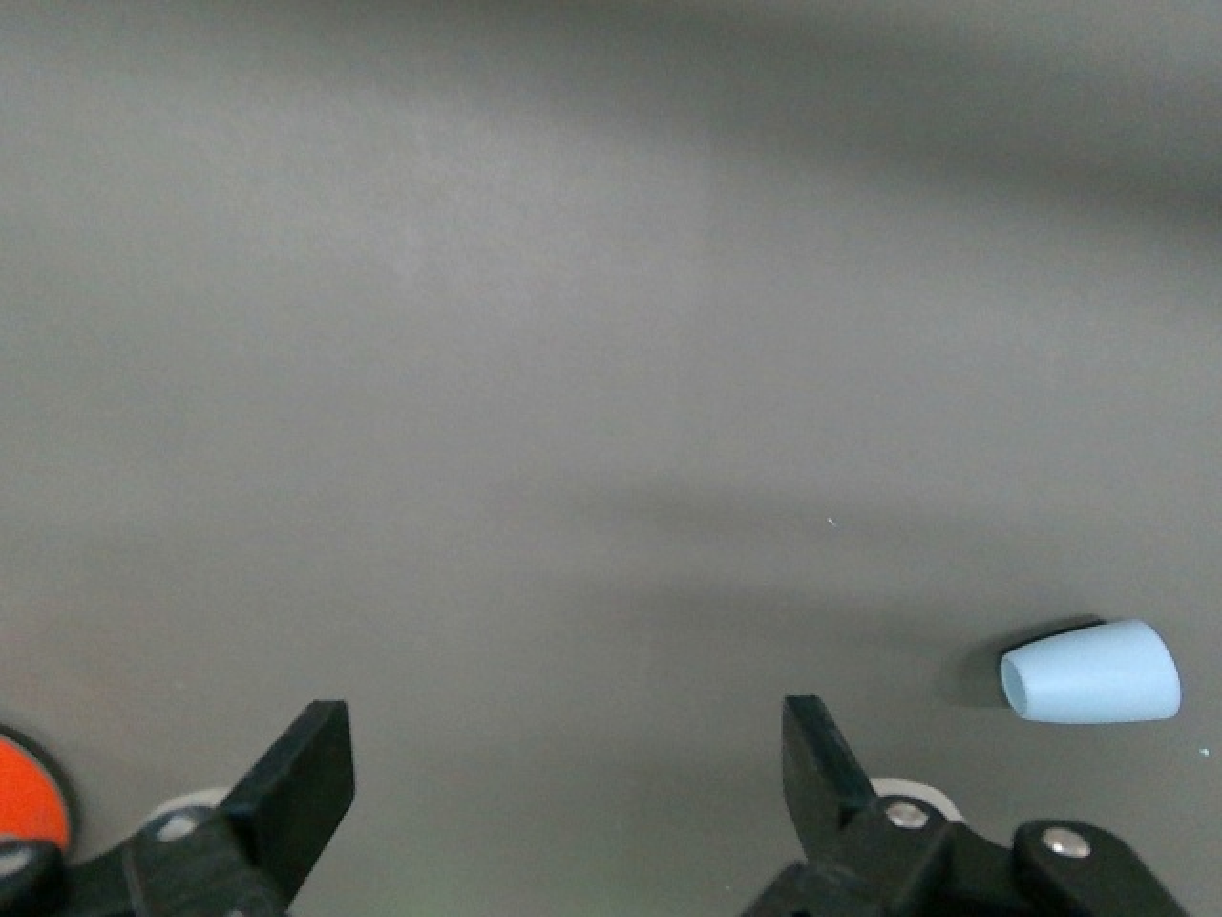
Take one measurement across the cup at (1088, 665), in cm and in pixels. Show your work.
Actual size ≈ 7.2 cm
Opposite edges: (1084, 629), (1095, 722)
Size in pixels = √((1095 - 1084)² + (722 - 629)²) = 94 px
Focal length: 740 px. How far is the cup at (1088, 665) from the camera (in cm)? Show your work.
Distance = focal length · actual size / size in pixels = 740 · 7.2 / 94 = 56.7 cm
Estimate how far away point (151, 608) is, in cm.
59.2
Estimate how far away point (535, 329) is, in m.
0.556
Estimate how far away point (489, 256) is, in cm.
54.5
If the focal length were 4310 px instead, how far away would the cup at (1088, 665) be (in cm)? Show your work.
Distance = focal length · actual size / size in pixels = 4310 · 7.2 / 94 = 330.1 cm
